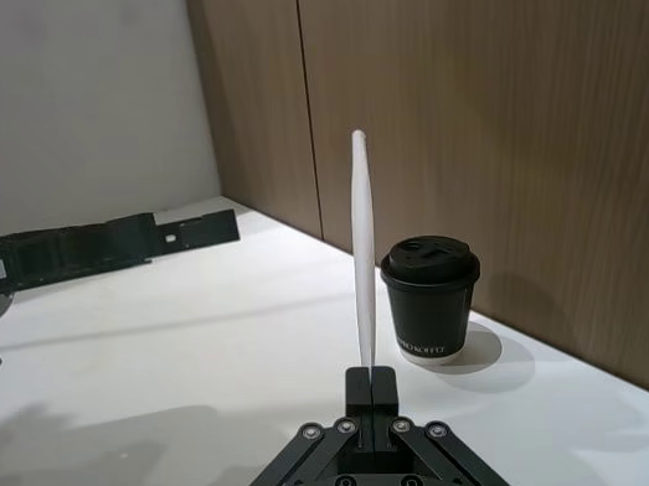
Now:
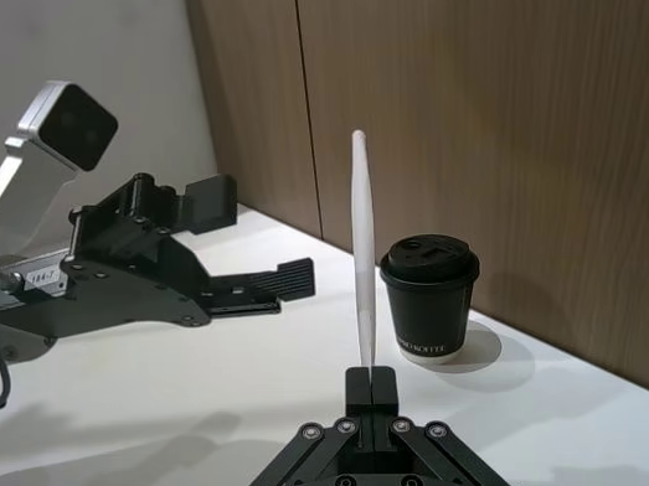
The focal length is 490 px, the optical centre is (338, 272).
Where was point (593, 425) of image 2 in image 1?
[593, 426]
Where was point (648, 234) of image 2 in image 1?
[648, 236]
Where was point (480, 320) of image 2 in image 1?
[481, 321]
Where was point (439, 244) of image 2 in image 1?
[440, 246]
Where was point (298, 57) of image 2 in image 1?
[299, 58]
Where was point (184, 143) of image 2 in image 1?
[184, 143]
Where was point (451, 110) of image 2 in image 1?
[452, 112]
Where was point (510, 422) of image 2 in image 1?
[510, 422]
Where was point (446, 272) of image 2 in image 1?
[446, 272]
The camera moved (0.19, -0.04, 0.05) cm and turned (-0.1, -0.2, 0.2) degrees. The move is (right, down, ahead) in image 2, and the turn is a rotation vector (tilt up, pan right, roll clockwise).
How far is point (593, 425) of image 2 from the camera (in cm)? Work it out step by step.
In image 1: (593, 426)
Lens distortion: small
Corrected for the turn = (593, 426) rotated by (0.1, 0.2, -0.2) degrees = (596, 424)
Disparity in x = 596 - 593 = 3 px, too small to triangulate
Depth ≈ 37.8 cm
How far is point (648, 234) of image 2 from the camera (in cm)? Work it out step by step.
In image 1: (648, 236)
Lens distortion: small
Corrected for the turn = (648, 236) rotated by (0.1, 0.2, -0.2) degrees = (650, 234)
Disparity in x = 650 - 648 = 2 px, too small to triangulate
Depth ≈ 36.5 cm
